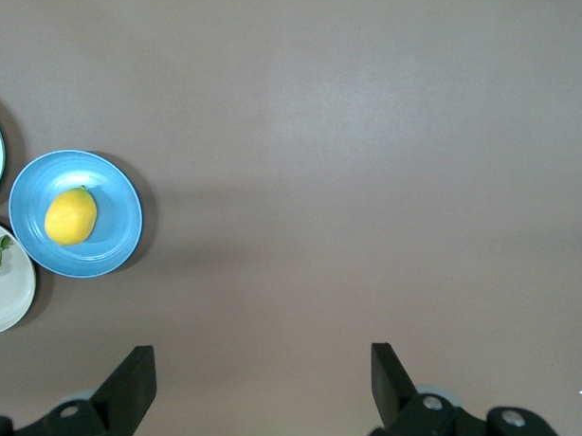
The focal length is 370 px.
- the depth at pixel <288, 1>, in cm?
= 53.6
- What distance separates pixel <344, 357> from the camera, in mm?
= 646
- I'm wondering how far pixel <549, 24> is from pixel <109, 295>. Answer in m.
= 0.817
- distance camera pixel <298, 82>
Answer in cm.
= 55.8
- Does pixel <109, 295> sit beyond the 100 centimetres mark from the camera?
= No.
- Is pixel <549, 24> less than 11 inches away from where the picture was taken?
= No.
